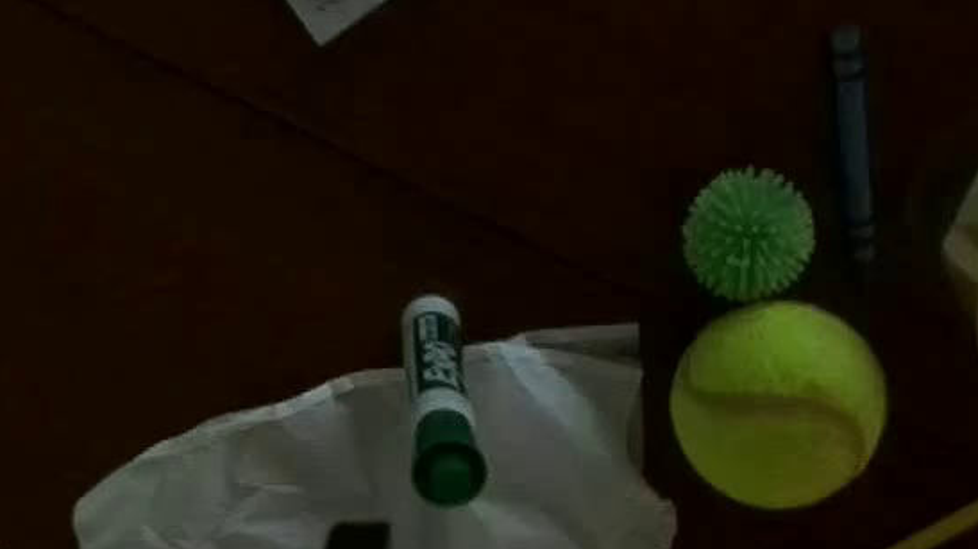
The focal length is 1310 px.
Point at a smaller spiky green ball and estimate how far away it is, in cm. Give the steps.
Pixel: (748, 233)
Endpoints: (741, 169), (754, 301)
Size in pixels = √((754 − 741)² + (301 − 169)²) = 133 px
True size ≈ 3.9 cm
Distance = focal length × true size / size in pixels = 1310 × 3.9 / 133 = 38.4 cm
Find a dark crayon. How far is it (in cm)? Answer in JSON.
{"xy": [851, 140], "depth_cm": 40.2}
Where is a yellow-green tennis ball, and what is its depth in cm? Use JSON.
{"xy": [778, 406], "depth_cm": 37.7}
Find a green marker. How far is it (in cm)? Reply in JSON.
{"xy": [437, 392], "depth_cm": 34.0}
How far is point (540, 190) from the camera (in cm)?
40.6
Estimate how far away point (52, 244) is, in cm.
40.1
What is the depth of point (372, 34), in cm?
38.5
